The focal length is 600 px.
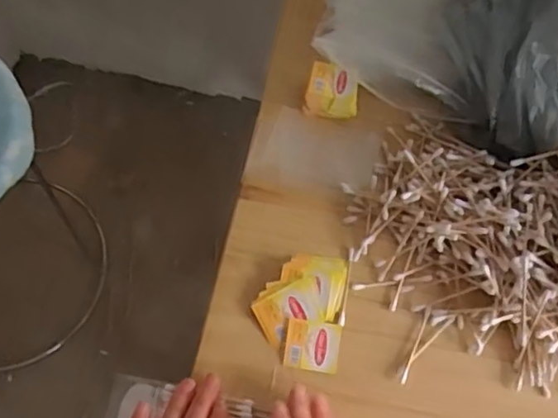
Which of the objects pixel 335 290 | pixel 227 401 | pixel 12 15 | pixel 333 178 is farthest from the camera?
pixel 12 15

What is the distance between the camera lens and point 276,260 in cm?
51.8

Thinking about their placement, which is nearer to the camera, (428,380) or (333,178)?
(428,380)

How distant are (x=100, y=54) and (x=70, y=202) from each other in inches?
11.05

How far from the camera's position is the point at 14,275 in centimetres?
110.6

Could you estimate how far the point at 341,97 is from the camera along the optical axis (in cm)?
55.4

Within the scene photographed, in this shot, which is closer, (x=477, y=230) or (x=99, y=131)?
(x=477, y=230)

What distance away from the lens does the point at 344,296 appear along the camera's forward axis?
0.50 metres

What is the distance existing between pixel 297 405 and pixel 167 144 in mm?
737

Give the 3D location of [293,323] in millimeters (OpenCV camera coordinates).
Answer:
(12, 93, 488)

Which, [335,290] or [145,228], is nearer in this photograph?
[335,290]

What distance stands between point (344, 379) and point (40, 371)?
0.63m

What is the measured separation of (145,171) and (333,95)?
59.7 centimetres

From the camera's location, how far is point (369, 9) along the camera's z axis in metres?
0.60

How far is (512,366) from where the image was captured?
1.611 feet

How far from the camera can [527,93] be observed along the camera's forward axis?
50.3cm

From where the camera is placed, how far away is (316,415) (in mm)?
441

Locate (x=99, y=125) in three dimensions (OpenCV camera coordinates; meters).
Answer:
(-0.327, -0.153, 1.084)

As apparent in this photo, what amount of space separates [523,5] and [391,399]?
374 millimetres

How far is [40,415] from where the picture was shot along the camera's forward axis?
0.90 meters

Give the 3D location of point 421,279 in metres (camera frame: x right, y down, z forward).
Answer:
(0.123, 0.061, 0.522)

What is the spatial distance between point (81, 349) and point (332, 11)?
2.163 feet

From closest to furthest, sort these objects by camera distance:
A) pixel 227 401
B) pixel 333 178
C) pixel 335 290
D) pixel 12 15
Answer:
pixel 227 401, pixel 335 290, pixel 333 178, pixel 12 15
